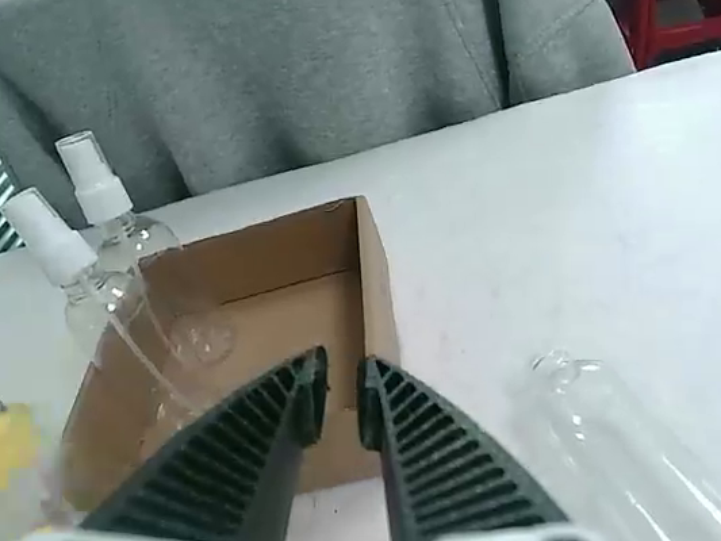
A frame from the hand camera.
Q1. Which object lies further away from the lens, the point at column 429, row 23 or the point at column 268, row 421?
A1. For the point at column 429, row 23 versus the point at column 268, row 421, the deeper object is the point at column 429, row 23.

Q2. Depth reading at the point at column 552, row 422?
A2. The depth at the point at column 552, row 422 is 261 millimetres.

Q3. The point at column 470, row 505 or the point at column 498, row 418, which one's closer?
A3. Of the point at column 498, row 418 and the point at column 470, row 505, the lower depth value goes to the point at column 470, row 505.

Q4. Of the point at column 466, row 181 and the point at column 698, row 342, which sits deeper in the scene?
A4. Of the point at column 466, row 181 and the point at column 698, row 342, the more distant from the viewpoint is the point at column 466, row 181.

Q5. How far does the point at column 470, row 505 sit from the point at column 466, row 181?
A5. In the real scene, the point at column 466, row 181 and the point at column 470, row 505 are separated by 330 millimetres, point to point.

